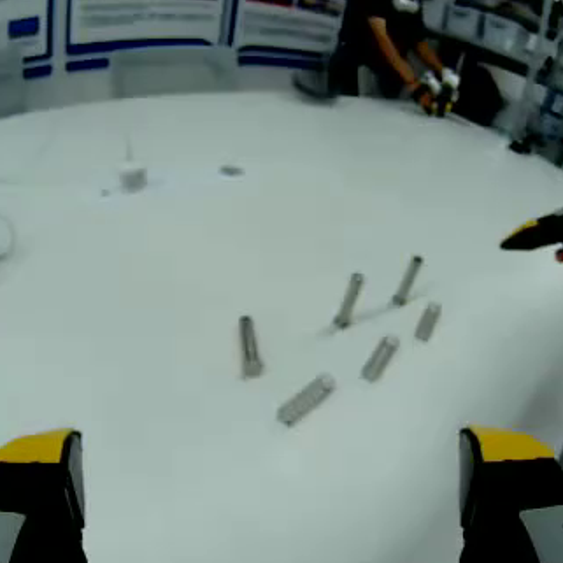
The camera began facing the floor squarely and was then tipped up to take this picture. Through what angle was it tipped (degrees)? 51
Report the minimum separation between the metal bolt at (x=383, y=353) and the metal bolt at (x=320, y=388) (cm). 3.3
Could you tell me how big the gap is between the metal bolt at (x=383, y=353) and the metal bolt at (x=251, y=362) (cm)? 8.7
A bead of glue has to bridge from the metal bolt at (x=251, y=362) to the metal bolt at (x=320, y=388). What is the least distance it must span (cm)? 3.7
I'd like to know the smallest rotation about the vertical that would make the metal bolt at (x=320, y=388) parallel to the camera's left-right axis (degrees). 45
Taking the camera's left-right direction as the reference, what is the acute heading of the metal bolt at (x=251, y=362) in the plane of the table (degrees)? 79
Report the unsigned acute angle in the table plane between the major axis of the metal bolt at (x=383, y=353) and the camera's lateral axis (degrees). 55
